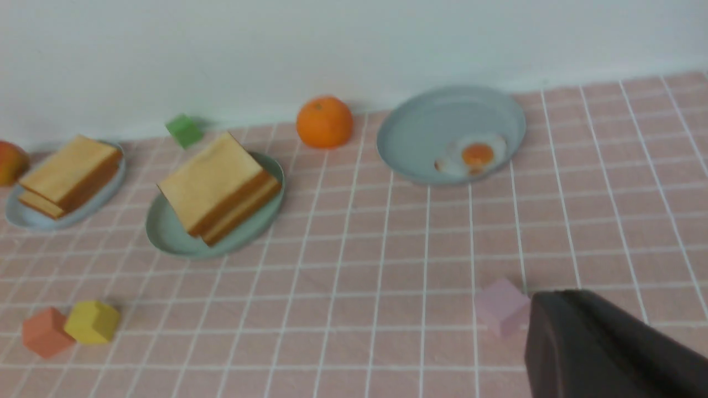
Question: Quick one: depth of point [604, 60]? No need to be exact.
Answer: 25 inches

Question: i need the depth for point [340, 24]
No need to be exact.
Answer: 25 inches

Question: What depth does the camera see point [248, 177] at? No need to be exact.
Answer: 24 inches

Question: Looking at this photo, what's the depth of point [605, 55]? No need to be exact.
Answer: 25 inches

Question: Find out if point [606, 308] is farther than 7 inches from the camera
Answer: no

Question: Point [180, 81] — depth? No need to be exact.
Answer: 29 inches

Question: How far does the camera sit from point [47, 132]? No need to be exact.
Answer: 34 inches

